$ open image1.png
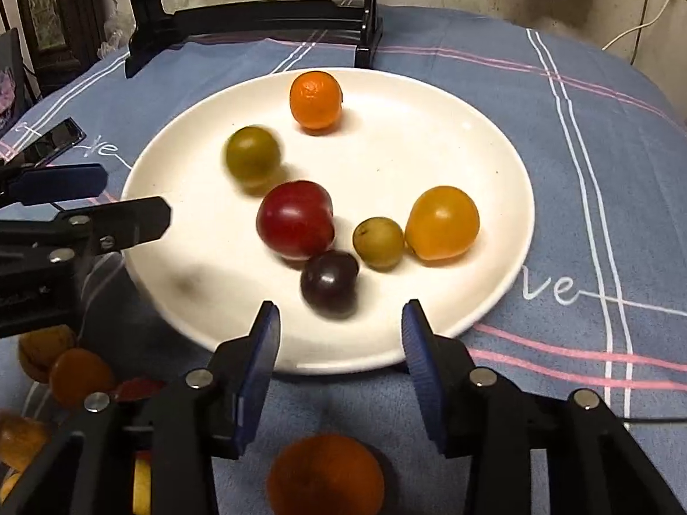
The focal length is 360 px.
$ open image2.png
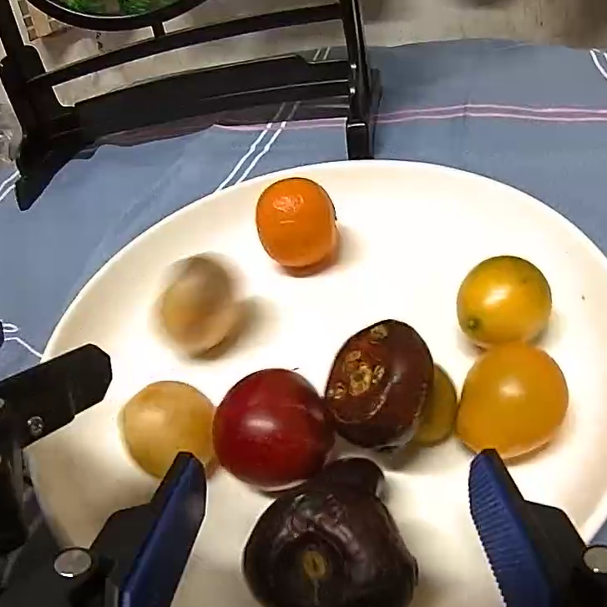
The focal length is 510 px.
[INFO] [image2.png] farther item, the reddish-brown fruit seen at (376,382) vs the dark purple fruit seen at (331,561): reddish-brown fruit
